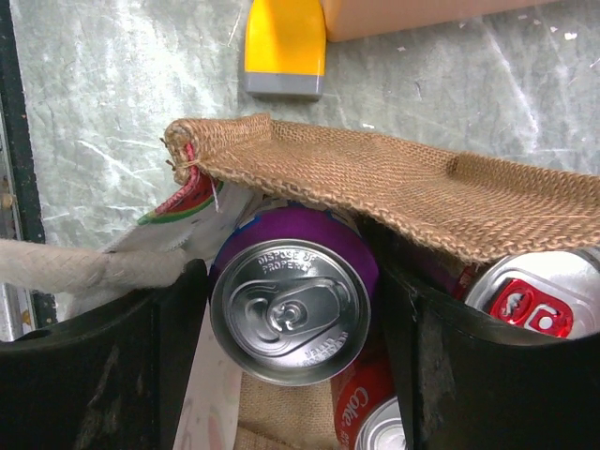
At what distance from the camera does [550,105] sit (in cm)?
22.0

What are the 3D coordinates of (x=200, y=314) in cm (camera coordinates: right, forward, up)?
(-3.9, 13.4, -3.4)

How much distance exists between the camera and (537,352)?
0.154 feet

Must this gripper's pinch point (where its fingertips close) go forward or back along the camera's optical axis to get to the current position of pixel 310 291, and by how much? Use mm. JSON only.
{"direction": "back", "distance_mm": 38}

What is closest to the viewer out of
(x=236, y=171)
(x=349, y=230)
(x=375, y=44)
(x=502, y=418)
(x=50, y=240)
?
(x=502, y=418)

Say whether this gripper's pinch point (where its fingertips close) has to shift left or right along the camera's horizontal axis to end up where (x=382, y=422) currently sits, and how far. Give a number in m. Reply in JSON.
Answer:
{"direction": "right", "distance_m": 0.031}

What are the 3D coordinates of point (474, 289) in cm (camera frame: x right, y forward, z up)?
(4.4, 9.5, -1.7)

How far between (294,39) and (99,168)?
14.2 centimetres

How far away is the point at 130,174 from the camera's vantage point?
22.8 cm

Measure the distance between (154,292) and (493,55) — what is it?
22.1 centimetres

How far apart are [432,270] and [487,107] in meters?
0.15

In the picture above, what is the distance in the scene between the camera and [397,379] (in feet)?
0.38

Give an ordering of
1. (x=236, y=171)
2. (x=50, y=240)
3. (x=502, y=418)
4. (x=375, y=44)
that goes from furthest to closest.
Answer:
(x=50, y=240)
(x=375, y=44)
(x=236, y=171)
(x=502, y=418)

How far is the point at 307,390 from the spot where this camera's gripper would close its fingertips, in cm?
14.4

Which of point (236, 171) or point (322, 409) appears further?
point (322, 409)

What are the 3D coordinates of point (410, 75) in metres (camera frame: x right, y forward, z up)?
(0.061, 0.216, 0.086)

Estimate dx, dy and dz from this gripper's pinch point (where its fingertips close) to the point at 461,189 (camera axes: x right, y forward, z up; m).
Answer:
(0.068, 0.005, 0.030)

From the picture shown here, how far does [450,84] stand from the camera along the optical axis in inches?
8.55

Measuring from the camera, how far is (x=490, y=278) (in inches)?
3.78

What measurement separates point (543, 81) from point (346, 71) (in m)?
0.12

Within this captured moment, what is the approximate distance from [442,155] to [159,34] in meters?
0.18

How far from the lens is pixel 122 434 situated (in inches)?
3.13

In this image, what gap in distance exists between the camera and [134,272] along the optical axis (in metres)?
0.10

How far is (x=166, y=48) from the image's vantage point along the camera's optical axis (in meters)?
0.21

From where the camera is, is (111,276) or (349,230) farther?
(349,230)

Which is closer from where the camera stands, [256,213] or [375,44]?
[256,213]

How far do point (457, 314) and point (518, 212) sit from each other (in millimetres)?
40
